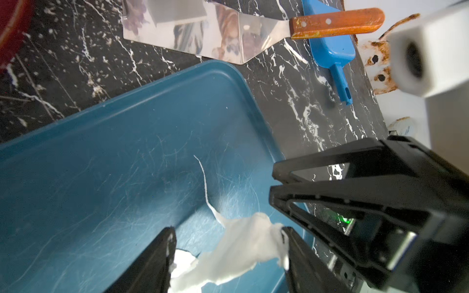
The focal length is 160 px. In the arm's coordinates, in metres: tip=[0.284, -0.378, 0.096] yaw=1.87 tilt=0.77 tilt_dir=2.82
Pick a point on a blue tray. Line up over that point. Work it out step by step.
Blue tray: at (101, 179)
Spot straight below the gripper: (191, 207)
Offset right in the picture ≈ -0.073 m
Offset up in the picture ≈ 0.028 m
Picture right, in the arm's axes = (cos(yaw), sin(yaw)) = (cos(1.87), sin(1.87)) = (-0.295, 0.956)
Picture up, in the arm's axes = (-sin(yaw), cos(yaw)) = (-0.956, -0.295)
Move = offset right × picture right + offset up × picture up = -0.073 × (-0.295, 0.956) + 0.028 × (-0.956, -0.295) = (-0.005, -0.078) m
Target = tip + move = (0.284, -0.378) + (-0.005, -0.078) = (0.279, -0.456) m
Distance to move = √((-0.005)² + (-0.078)²) = 0.078 m
Lined up to begin with (within 0.02 m)? 0.078 ≥ 0.02, so no
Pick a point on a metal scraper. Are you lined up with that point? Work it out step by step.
Metal scraper: at (232, 36)
Spot straight below the gripper: (191, 207)
Offset right in the picture ≈ 0.048 m
Offset up in the picture ≈ 0.191 m
Picture right, in the arm's axes = (cos(yaw), sin(yaw)) = (cos(1.87), sin(1.87)) = (-0.295, 0.956)
Picture up, in the arm's axes = (-sin(yaw), cos(yaw)) = (-0.956, -0.295)
Move = offset right × picture right + offset up × picture up = 0.048 × (-0.295, 0.956) + 0.191 × (-0.956, -0.295) = (-0.197, -0.010) m
Target = tip + move = (0.284, -0.378) + (-0.197, -0.010) = (0.087, -0.388) m
Distance to move = √((-0.197)² + (-0.010)²) = 0.197 m
Lined up (within 0.02 m)? 0.197 ≥ 0.02, so no
